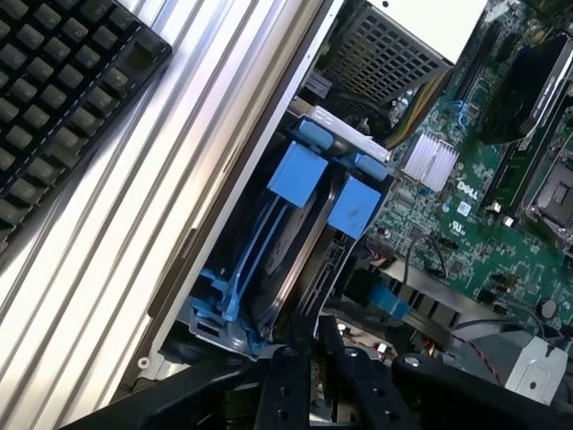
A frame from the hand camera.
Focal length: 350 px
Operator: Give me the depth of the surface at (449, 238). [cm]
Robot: It's roughly 34.3 centimeters from the lens.
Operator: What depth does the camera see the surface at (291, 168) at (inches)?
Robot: It's about 6.7 inches away.
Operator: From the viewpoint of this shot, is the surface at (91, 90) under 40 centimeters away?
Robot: yes
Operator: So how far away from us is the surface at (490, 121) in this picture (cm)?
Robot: Looks like 31.9 centimeters.
